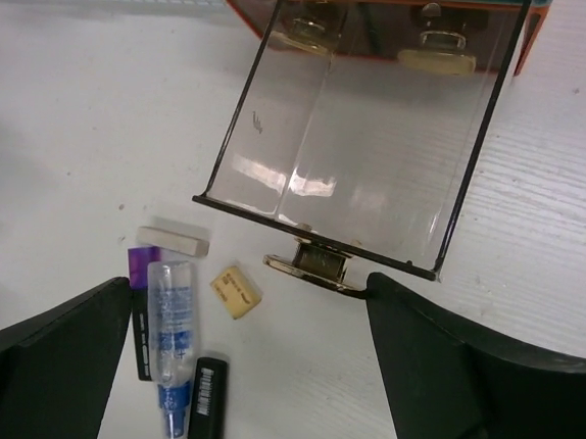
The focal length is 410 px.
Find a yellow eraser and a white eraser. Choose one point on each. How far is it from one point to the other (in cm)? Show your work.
Yellow eraser: at (231, 285), depth ≈ 28.8 cm
White eraser: at (151, 236), depth ≈ 30.9 cm
Offset across the image ≈ 7.2 cm
Depth offset = 30.9 − 28.8 = 2.1 cm
Distance = √(offset across the image² + depth offset²) = √(7.2² + 2.1²) = 7.5 cm
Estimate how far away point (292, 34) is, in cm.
24.5
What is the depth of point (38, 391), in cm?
8.8
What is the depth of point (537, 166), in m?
0.230
